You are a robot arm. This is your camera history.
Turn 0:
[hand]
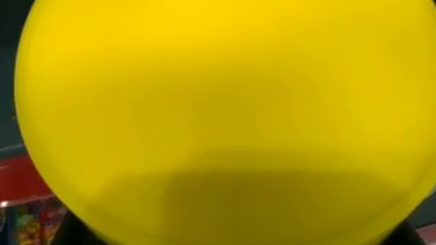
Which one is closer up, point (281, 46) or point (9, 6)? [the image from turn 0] Point (281, 46)
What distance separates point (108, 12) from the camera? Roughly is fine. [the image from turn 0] About 6 centimetres
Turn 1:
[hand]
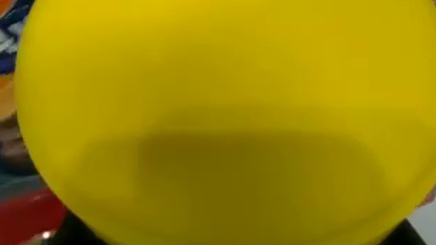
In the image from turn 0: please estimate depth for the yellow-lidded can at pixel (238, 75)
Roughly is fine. About 6 centimetres
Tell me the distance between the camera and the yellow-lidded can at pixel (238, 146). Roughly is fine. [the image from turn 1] About 6 centimetres
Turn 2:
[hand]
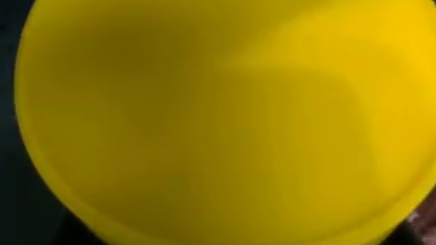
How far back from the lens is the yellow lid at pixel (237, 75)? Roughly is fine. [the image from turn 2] About 6 centimetres
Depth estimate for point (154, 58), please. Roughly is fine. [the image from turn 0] About 6 centimetres
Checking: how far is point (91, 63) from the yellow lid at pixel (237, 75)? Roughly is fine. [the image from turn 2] About 2 centimetres
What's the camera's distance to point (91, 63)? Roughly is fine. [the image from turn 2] About 6 centimetres
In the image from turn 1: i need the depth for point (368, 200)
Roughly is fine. About 6 centimetres
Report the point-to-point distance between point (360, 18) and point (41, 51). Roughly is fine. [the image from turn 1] About 4 centimetres
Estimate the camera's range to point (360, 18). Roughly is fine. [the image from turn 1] About 7 centimetres
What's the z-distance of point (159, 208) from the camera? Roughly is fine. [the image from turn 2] About 6 centimetres
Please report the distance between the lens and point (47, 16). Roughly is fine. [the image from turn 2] About 7 centimetres
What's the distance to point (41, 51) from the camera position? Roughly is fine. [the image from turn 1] About 6 centimetres
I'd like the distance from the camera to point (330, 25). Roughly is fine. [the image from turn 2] About 7 centimetres
